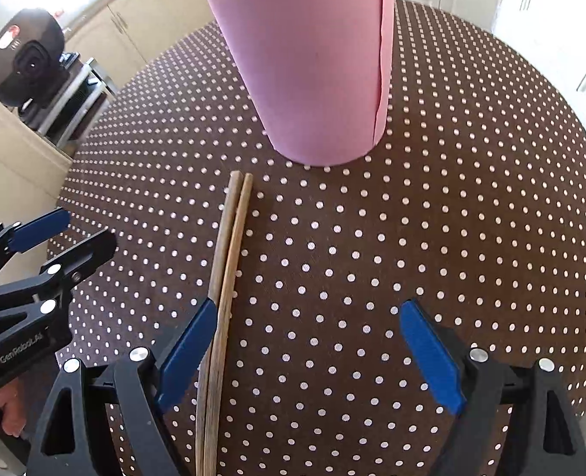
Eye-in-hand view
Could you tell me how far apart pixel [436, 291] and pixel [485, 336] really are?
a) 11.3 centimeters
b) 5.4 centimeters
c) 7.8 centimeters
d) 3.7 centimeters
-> d)
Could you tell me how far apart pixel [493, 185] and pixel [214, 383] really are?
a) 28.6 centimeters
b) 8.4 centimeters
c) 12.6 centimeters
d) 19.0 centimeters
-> d)
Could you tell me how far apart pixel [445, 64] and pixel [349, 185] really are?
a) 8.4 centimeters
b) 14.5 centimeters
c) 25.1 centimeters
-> b)
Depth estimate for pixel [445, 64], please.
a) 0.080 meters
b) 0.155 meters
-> b)
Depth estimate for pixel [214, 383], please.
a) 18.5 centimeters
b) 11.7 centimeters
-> b)
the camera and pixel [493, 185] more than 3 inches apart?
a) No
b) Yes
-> b)
